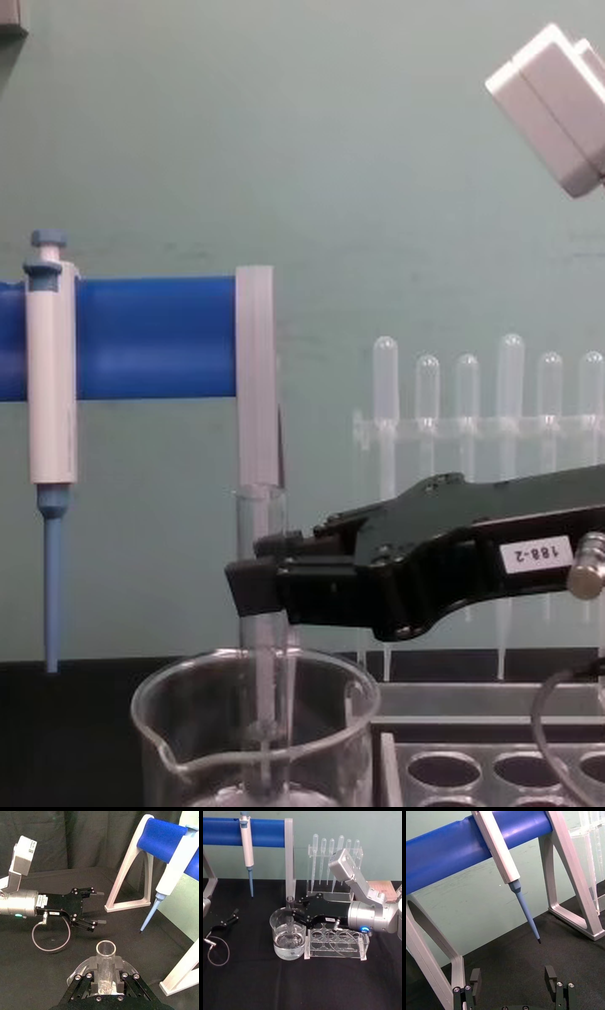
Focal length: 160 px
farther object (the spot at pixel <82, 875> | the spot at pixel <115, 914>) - The spot at pixel <82, 875>.
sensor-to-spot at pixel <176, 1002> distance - 0.319 m.
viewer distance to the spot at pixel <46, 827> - 0.617 m.
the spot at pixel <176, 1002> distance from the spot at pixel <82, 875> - 0.577 m.
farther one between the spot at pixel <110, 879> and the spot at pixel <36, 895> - The spot at pixel <110, 879>.
